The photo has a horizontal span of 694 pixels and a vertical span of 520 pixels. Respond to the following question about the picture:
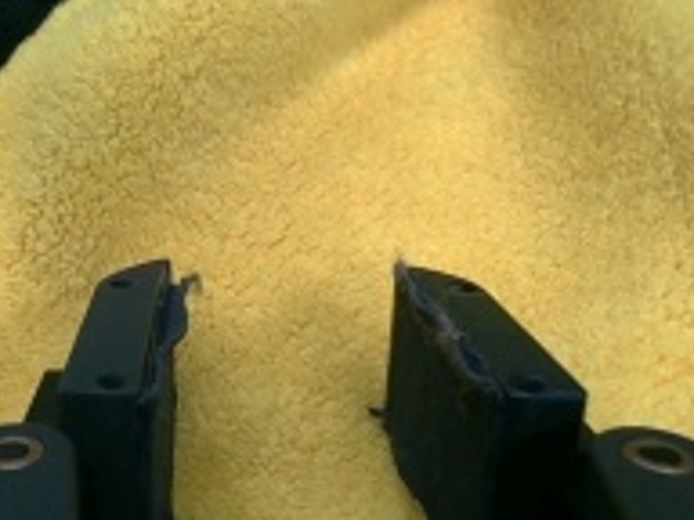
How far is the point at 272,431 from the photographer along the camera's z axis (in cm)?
9.7

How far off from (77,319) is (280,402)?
2.8cm

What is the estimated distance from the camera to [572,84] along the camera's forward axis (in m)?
0.14

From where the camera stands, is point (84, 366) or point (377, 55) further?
point (377, 55)

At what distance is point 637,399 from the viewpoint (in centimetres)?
10.8

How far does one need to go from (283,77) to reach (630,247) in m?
0.06

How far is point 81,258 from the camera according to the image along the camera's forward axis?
0.330ft

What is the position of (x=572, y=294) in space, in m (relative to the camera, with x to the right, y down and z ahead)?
(0.030, 0.005, 0.114)

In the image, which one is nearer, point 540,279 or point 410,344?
point 410,344

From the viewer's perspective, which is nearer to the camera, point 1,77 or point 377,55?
point 1,77

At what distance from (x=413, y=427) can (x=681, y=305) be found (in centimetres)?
4.5

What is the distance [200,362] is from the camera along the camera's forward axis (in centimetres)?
9.9

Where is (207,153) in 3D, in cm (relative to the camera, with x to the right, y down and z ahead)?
(-2.0, -1.5, 11.4)

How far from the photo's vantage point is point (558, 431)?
0.07m

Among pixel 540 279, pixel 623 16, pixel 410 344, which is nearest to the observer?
pixel 410 344

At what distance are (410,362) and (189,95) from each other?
50 millimetres

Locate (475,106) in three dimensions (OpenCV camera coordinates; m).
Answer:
(0.020, -0.025, 0.134)

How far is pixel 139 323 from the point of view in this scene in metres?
0.08

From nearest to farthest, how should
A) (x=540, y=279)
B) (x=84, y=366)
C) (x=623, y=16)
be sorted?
(x=84, y=366) < (x=540, y=279) < (x=623, y=16)

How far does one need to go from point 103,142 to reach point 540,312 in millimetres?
64

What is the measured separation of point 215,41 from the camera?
11.4cm

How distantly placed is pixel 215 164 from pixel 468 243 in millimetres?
38

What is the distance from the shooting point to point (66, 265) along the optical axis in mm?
100
